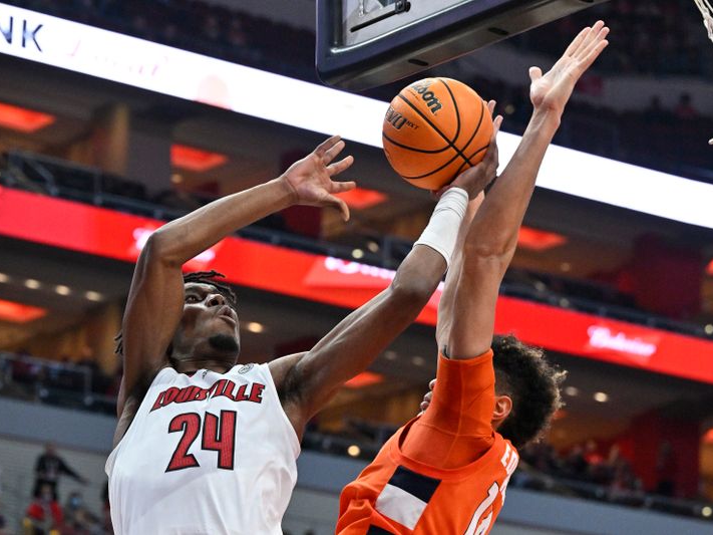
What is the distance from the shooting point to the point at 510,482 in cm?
1803

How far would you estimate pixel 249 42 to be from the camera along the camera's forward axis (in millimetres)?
20846

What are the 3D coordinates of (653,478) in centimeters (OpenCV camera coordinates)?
(549, 390, 2389)

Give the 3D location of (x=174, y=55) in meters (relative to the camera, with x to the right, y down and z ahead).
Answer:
(-2.69, -3.13, 19.06)

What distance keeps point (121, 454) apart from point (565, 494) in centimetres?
1609

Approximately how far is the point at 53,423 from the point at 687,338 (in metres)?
11.2

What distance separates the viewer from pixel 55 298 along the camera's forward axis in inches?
856

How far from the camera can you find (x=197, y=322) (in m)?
3.75

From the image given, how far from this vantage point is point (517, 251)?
1029 inches

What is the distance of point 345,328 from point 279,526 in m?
0.56

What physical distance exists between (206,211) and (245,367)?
46 cm

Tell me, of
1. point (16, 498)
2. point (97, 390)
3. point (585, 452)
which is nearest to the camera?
point (16, 498)

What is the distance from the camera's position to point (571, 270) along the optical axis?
2638 centimetres

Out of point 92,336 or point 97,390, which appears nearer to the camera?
point 97,390

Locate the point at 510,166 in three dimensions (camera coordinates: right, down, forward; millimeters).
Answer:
(387, -254, 3230)

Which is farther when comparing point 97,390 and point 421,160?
point 97,390

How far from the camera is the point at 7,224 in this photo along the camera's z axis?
17.6m

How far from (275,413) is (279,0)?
19046mm

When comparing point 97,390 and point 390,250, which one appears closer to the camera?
point 97,390

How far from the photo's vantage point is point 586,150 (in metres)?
21.9

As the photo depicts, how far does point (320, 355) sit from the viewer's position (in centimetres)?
352

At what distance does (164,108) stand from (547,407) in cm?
1807

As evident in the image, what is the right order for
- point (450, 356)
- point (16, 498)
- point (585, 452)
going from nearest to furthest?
1. point (450, 356)
2. point (16, 498)
3. point (585, 452)
